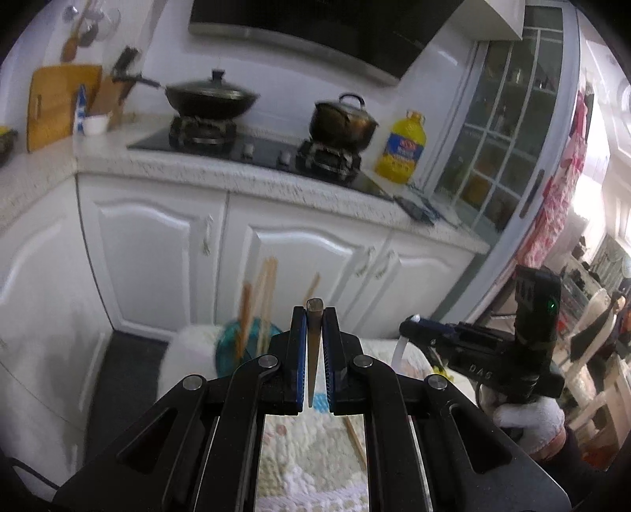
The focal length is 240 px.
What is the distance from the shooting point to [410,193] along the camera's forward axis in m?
0.91

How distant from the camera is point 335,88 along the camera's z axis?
0.87 m

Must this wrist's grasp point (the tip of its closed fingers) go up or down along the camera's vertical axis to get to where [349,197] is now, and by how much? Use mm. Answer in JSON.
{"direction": "up", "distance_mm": 178}

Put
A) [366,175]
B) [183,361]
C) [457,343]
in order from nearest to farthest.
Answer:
[457,343] → [183,361] → [366,175]

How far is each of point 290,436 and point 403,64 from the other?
1193mm

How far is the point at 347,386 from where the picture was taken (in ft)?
0.23

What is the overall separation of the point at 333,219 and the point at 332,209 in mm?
46

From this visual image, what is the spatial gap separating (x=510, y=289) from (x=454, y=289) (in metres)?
0.34

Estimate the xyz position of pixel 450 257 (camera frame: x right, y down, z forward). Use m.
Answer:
(0.502, -0.001, 0.778)

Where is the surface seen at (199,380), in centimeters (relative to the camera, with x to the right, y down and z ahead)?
(-3.7, 4.0, 6.7)

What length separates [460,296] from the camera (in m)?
0.88

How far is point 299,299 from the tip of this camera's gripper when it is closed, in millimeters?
641

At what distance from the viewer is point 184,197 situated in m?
0.50

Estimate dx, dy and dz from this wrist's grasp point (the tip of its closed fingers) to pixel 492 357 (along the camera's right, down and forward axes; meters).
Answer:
(0.146, 0.045, 0.013)

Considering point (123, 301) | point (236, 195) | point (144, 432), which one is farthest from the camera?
point (123, 301)

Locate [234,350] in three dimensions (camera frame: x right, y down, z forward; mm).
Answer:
(-112, 133, 319)

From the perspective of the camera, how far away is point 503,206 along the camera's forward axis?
0.73 metres

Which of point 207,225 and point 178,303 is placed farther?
point 178,303

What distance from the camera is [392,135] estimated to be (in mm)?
938

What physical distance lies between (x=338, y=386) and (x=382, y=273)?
721 millimetres

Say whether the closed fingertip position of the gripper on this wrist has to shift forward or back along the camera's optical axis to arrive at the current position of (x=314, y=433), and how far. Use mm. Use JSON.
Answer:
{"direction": "forward", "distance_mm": 204}

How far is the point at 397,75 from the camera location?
74.7cm

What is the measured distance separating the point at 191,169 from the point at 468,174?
1113mm

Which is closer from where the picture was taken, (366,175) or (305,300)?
(305,300)

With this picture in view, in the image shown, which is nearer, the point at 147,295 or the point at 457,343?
the point at 457,343

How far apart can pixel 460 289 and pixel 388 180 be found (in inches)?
22.39

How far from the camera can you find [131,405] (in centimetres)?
55.8
